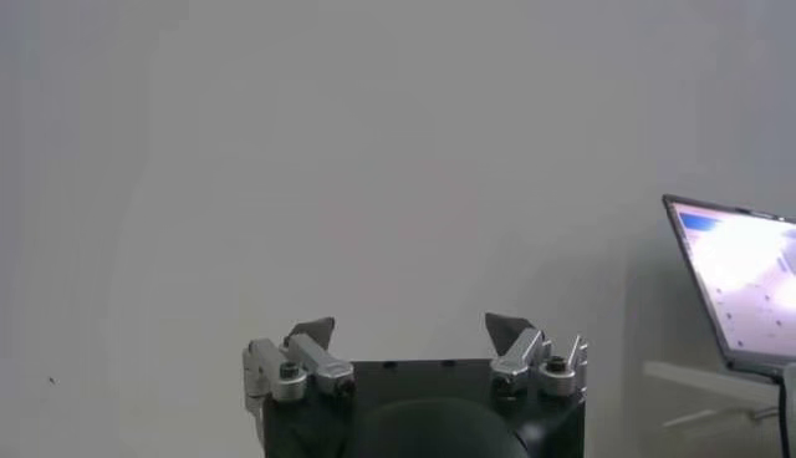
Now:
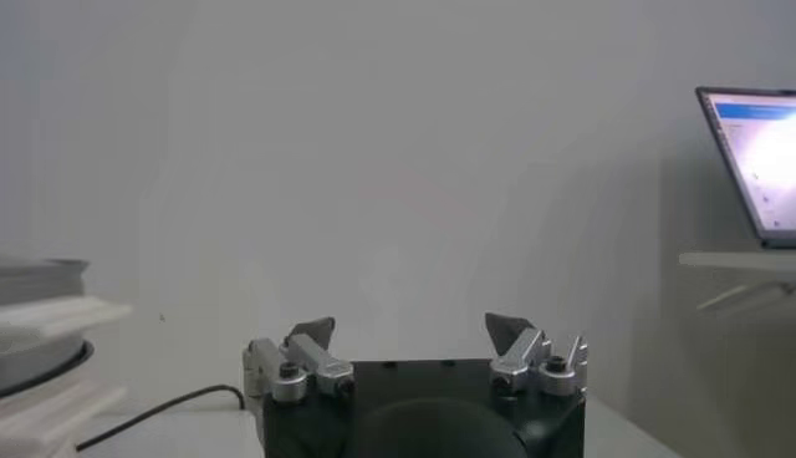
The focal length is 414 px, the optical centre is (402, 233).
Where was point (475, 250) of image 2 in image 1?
[433, 337]
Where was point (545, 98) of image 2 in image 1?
[517, 187]
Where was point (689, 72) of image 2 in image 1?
[654, 179]
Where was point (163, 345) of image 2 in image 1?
[45, 421]
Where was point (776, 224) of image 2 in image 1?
[740, 344]
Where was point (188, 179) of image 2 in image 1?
[120, 226]
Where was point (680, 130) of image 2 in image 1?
[645, 233]
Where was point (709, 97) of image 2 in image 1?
[674, 206]
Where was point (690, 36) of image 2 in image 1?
[655, 146]
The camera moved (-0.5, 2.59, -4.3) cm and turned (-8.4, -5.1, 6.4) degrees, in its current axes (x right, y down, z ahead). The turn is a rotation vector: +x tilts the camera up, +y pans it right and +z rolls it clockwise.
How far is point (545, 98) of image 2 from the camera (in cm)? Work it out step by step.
In image 1: (517, 187)
Lens distortion: small
Corrected for the turn = (517, 187) rotated by (8.4, 5.1, -6.4) degrees = (552, 106)
Disparity in y = 106 - 98 = 8 px, too small to triangulate
Depth by eye ≈ 63.0 cm
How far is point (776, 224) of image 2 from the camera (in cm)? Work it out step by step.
In image 1: (740, 344)
Lens distortion: small
Corrected for the turn = (740, 344) rotated by (8.4, 5.1, -6.4) degrees = (805, 245)
Disparity in x = 805 - 776 = 29 px
Pixels from centre = 805 - 402 = 403 px
Depth = (focal length * move right - pixels from centre * move ahead) / disparity = (414 * (-0.5) - 403 * (-4.3)) / 29 = (-207 - (-1732.9)) / 29 = 1525.9 / 29 = 52.6 cm
